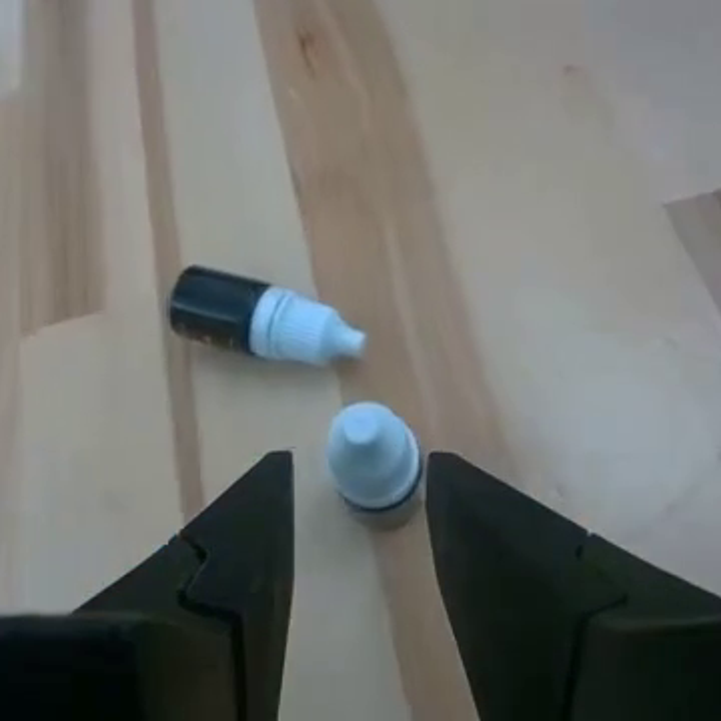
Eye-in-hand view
(1) Pulling the bottle at (237,313) toward the side edge of the photo it's closest to: left or right?
Solution: left
(2) Would moving the gripper rightward in the image take it from the bottle at (237,313) toward the white cap at (373,453)?
Solution: yes
